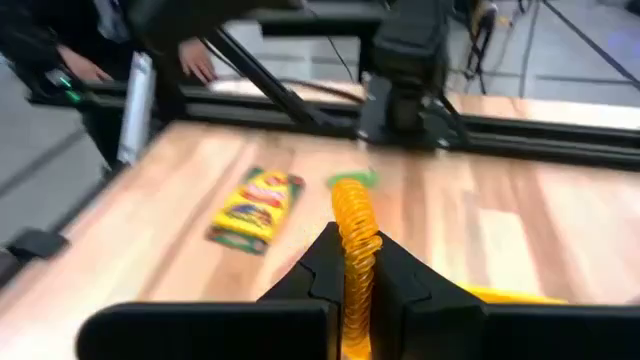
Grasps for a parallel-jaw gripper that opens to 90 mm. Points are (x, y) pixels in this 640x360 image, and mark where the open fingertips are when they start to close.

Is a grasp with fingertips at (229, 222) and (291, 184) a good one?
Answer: No

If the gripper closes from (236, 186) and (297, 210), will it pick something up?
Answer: Yes

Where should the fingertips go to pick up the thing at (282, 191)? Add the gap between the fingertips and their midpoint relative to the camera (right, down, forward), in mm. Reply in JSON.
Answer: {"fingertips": [[229, 193], [297, 211]], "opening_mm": 90, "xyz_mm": [-69, 25, 383]}

